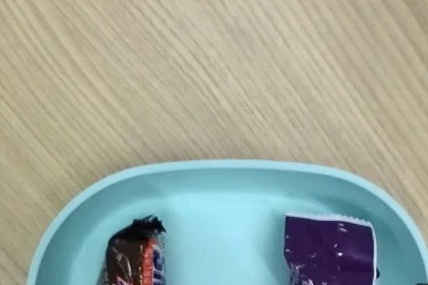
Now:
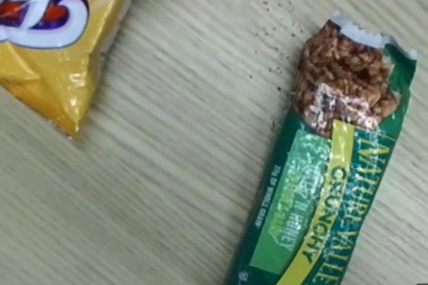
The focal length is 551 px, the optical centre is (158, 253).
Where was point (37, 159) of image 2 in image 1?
out of view
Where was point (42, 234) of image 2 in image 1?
out of view
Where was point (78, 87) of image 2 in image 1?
out of view
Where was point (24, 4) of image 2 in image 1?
out of view
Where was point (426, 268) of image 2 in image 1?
out of view
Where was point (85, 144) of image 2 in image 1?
out of view
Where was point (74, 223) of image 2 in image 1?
out of view
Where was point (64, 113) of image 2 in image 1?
out of view
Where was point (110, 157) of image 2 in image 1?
out of view
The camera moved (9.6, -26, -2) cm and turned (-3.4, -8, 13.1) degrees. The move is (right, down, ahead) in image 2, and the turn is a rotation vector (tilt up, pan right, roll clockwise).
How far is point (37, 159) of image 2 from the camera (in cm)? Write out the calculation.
In image 1: out of view, so can't triangulate
Depth by eye ≈ 22.4 cm
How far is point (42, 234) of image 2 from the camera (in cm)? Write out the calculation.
In image 1: out of view, so can't triangulate
Depth by eye ≈ 23.1 cm
